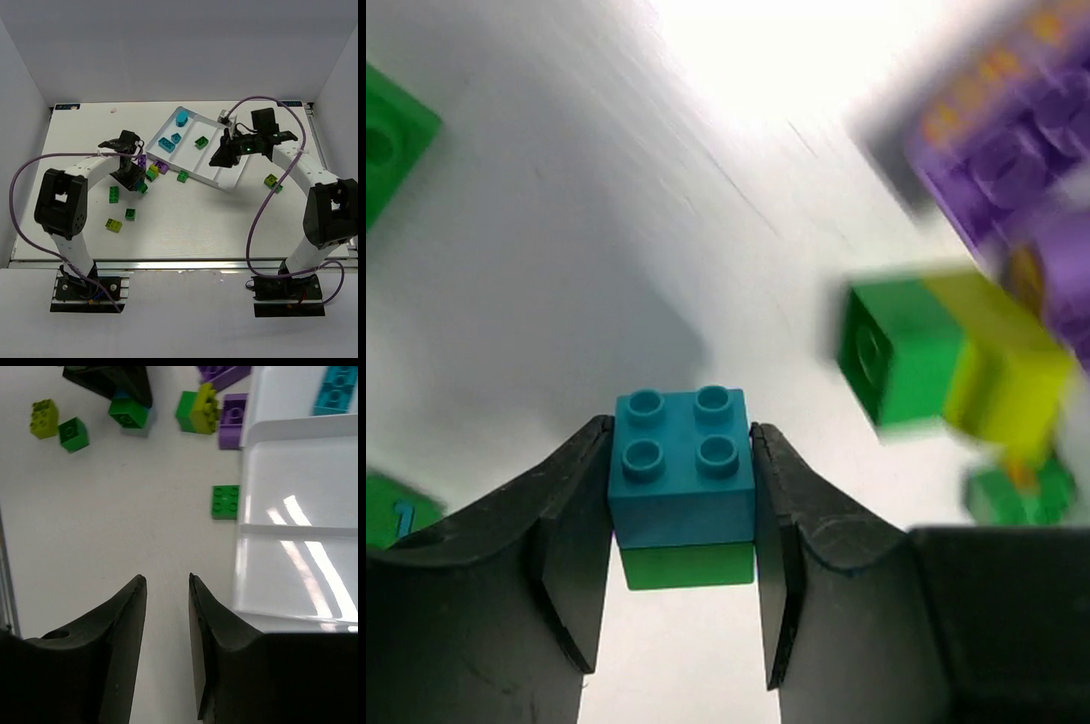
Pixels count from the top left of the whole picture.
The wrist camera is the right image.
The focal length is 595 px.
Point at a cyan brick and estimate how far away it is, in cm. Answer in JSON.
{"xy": [681, 480], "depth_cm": 12.7}
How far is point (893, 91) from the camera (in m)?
0.13
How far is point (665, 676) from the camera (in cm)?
29.9
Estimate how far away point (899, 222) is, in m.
0.16
